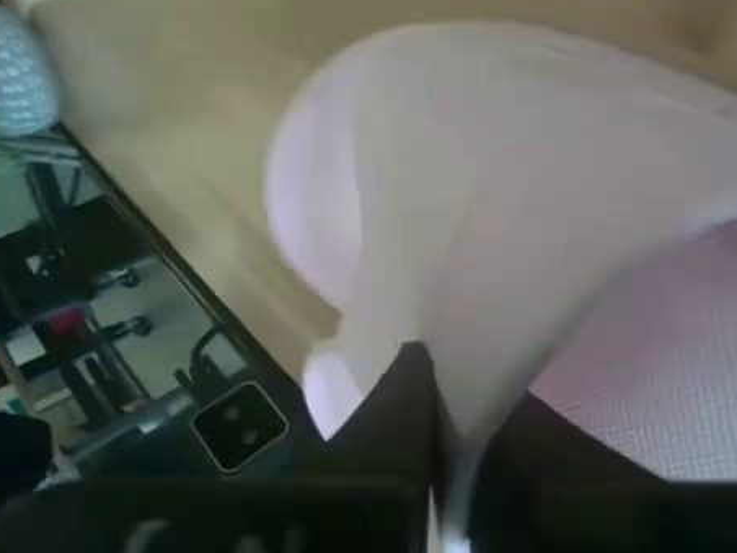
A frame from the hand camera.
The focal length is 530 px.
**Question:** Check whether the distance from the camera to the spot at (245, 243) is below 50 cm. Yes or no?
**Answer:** yes

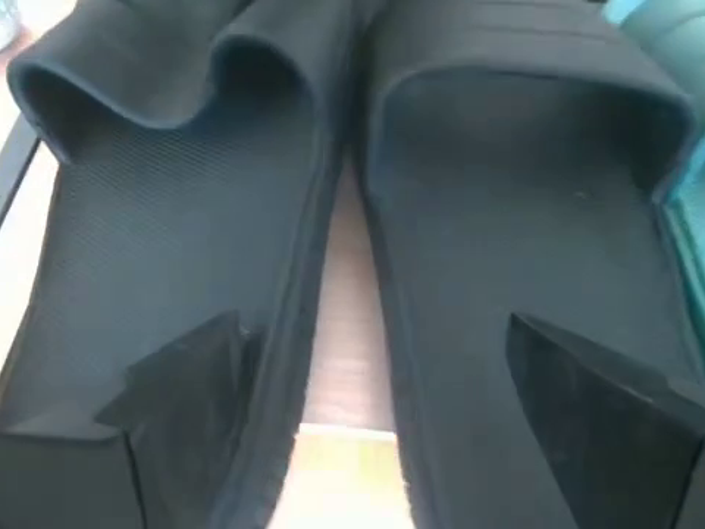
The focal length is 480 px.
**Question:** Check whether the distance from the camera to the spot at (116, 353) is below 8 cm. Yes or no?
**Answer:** no

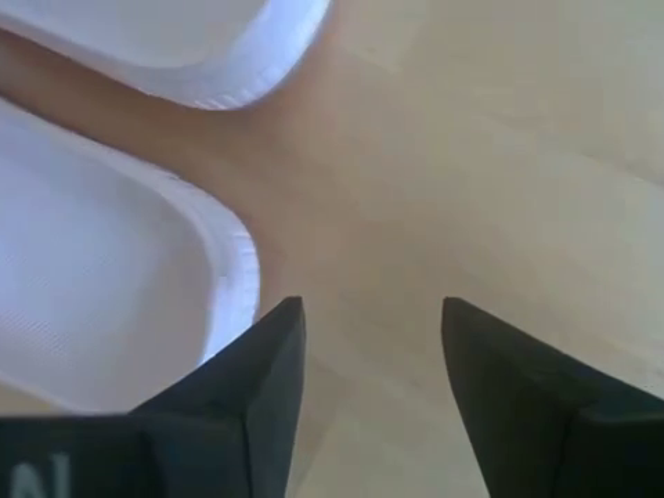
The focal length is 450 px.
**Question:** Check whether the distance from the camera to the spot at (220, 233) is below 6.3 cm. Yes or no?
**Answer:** no

